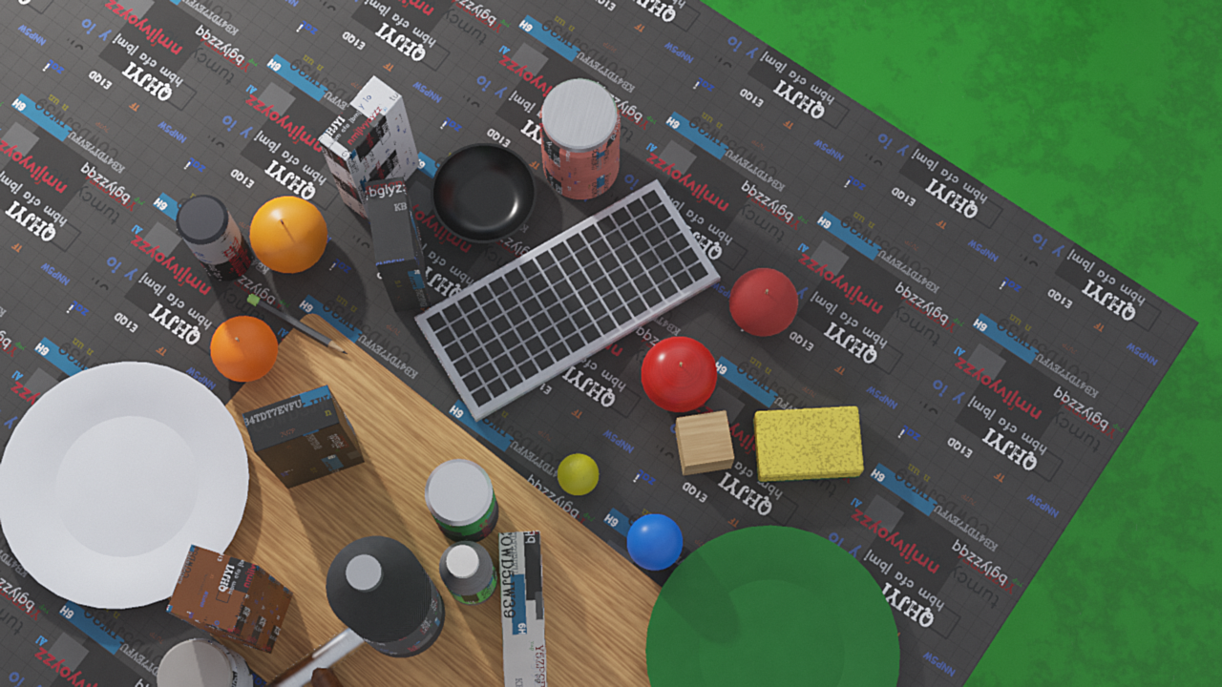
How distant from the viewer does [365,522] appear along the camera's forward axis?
1.90m

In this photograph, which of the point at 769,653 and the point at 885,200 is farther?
the point at 885,200

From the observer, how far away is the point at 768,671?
1859 mm

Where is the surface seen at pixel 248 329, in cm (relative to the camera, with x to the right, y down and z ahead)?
(-37.2, -1.4, 189.2)

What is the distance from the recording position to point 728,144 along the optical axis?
2011mm

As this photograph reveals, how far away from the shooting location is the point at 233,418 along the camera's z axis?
1.93 metres

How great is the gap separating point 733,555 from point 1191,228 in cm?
129.7

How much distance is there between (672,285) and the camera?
1.95 meters

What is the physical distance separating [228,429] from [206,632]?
8.24 inches

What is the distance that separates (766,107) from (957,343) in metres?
0.33

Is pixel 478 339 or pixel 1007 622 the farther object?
pixel 1007 622

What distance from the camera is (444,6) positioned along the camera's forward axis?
2053 mm

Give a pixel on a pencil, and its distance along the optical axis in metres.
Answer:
[293, 322], 1.947 metres

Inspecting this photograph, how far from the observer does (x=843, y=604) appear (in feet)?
6.14

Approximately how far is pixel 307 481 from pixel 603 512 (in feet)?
1.01

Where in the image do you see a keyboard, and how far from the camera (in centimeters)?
(566, 300), 194.7 centimeters

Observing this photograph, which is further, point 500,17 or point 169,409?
point 500,17

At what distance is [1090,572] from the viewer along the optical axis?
2.71 m

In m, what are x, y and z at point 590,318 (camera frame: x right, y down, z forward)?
(-0.022, -0.027, 1.945)
